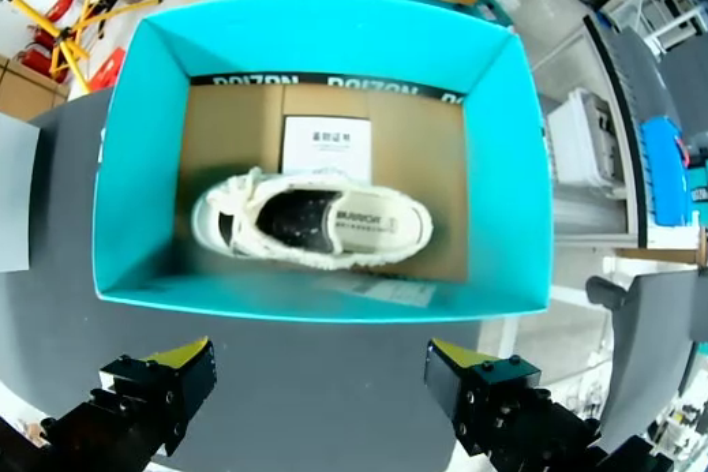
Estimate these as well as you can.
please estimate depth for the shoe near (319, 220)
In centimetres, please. approximately 25.7 cm
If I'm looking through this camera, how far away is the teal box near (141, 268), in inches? approximately 10.4 in
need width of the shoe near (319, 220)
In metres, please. approximately 0.087 m
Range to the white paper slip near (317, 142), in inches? approximately 13.6 in
